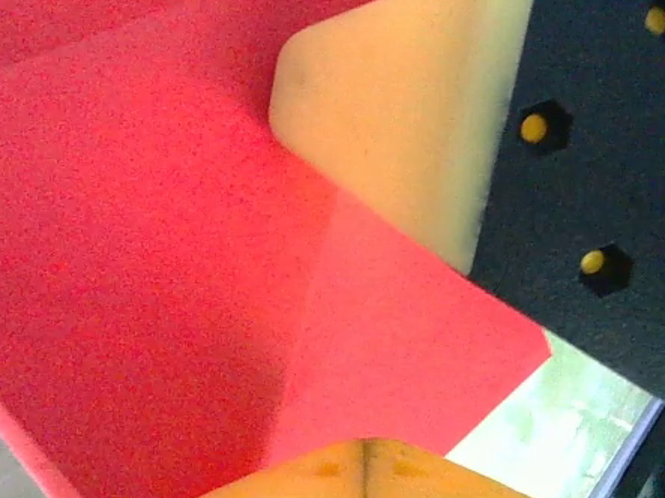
1. Compared with the spot at (361,383), is the spot at (69,363) farther from the camera? Format: JSON
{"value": false}
2. What's the depth to the spot at (386,129) in inches? Format: JSON
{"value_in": 2.8}
3. What's the z-distance of the paper @ (105,188) from the camera in inches? Format: JSON
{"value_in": 3.0}
4. please estimate depth for the spot at (659,191)
Measure in inches. Format: JSON
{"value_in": 2.5}
